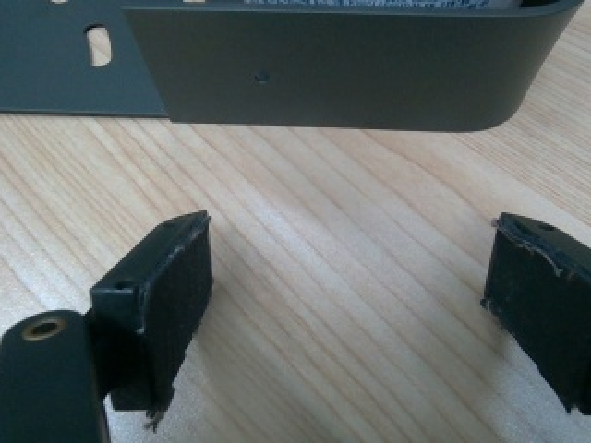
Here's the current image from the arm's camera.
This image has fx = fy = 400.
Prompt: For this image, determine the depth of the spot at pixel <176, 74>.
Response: 11.5 centimeters

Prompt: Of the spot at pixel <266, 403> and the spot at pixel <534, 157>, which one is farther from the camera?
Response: the spot at pixel <534, 157>

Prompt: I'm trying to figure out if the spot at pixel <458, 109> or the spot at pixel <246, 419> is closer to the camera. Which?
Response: the spot at pixel <246, 419>

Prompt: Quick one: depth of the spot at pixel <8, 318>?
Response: 10.4 centimeters

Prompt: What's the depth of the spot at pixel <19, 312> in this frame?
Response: 10.5 centimeters

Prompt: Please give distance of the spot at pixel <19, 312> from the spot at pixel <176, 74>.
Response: 7.6 centimeters

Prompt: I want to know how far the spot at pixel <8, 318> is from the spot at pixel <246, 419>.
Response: 6.7 centimeters

